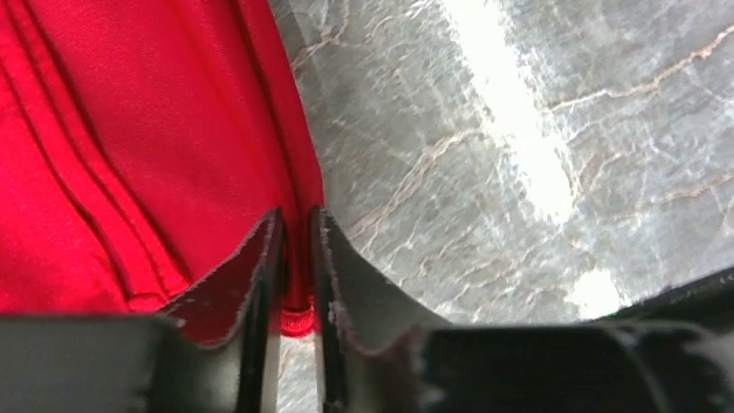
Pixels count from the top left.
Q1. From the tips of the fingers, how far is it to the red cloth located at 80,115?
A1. 0.070 meters

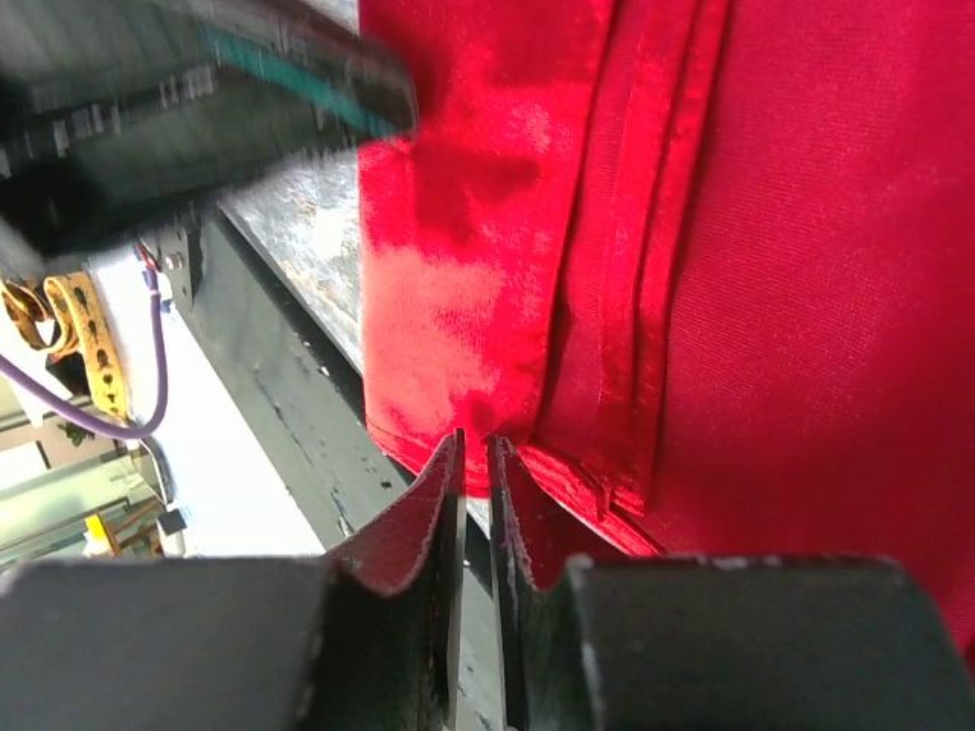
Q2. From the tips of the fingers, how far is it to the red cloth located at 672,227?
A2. 0.073 meters

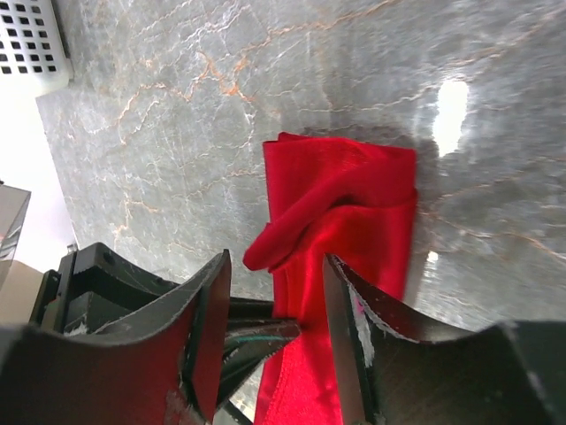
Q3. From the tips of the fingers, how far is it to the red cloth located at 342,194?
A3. 0.040 meters

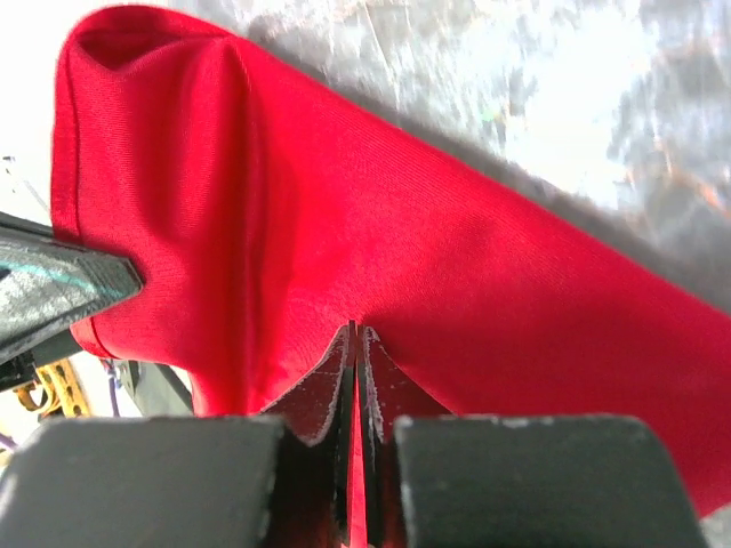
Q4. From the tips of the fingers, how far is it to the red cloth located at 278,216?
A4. 0.049 meters

